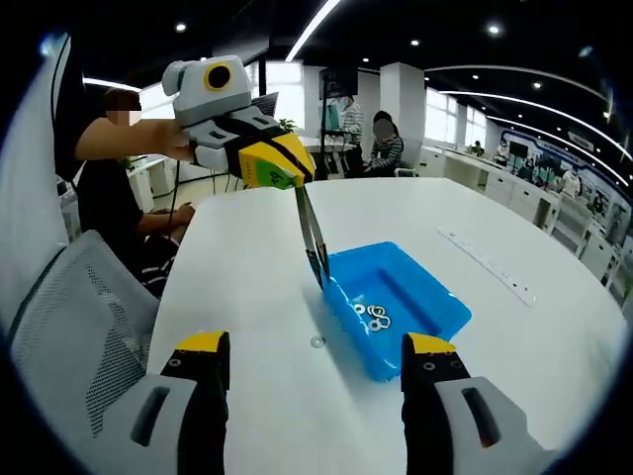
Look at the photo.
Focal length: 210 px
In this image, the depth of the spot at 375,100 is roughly 148.2 in.
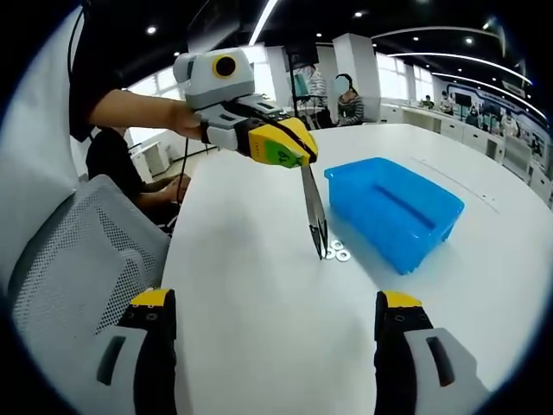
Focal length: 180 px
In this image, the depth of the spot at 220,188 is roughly 14.6 in.
